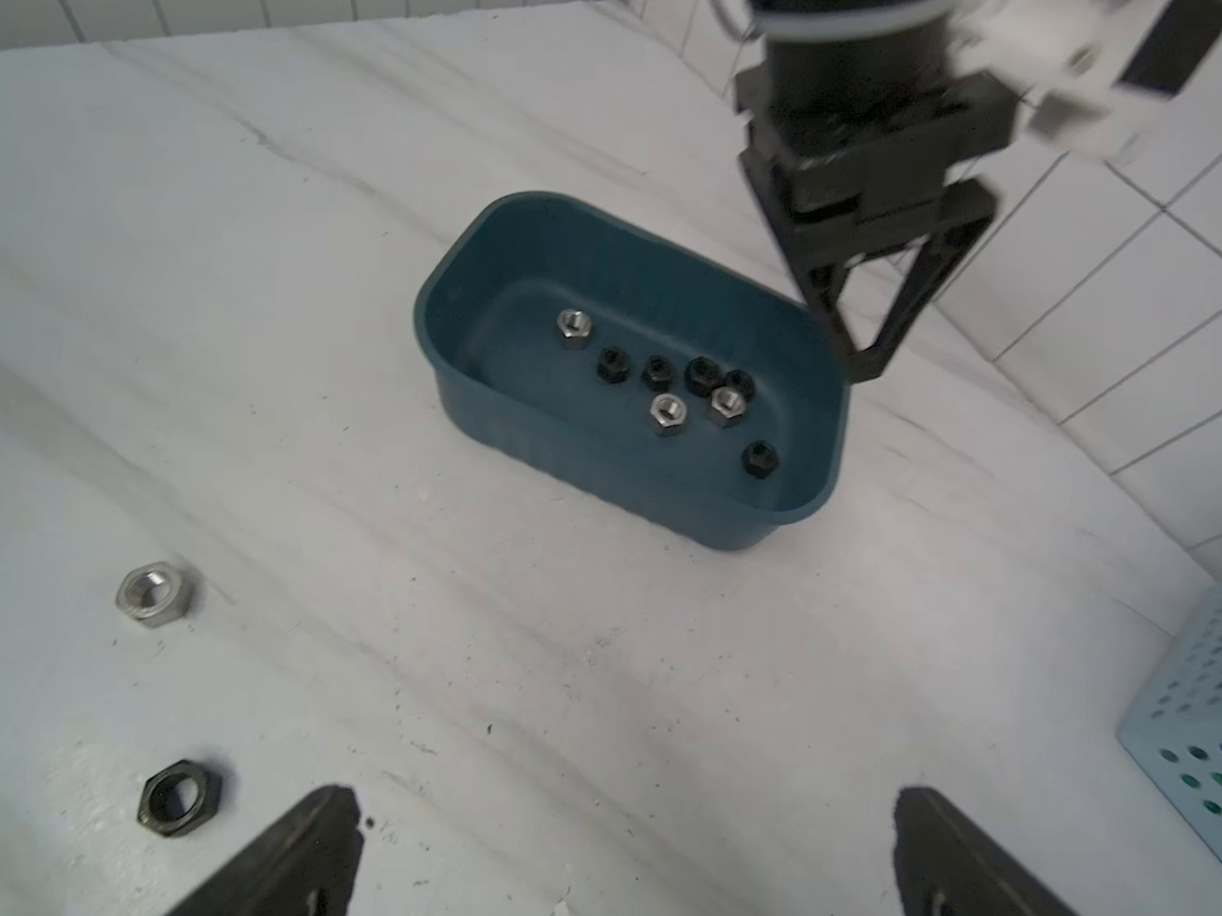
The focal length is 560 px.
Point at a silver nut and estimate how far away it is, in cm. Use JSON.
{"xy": [152, 596], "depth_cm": 26.2}
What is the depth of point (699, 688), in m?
0.302
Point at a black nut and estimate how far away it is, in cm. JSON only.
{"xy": [179, 800], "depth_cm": 22.7}
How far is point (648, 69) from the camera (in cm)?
62.6
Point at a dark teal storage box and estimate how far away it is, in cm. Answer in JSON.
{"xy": [545, 254], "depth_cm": 39.3}
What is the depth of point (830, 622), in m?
0.341
